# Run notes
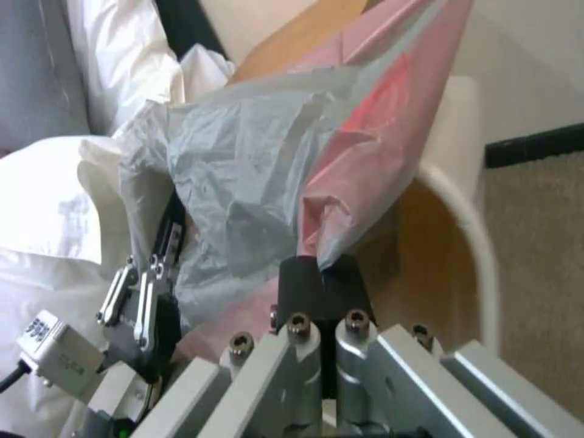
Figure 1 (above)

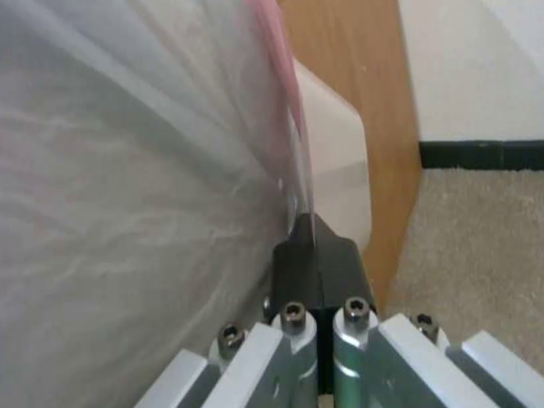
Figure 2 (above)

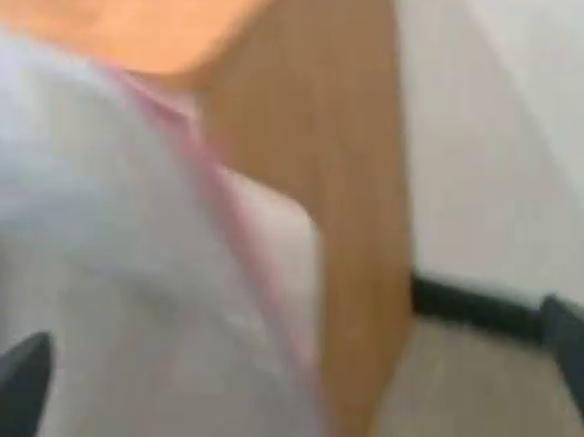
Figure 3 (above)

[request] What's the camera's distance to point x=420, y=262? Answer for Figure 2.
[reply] 0.595 metres
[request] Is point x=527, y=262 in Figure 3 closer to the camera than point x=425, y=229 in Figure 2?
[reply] no
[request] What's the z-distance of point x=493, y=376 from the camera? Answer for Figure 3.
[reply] 0.835 metres
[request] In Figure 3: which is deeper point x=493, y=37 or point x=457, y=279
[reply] point x=457, y=279
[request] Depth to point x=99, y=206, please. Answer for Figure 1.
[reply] 0.407 metres
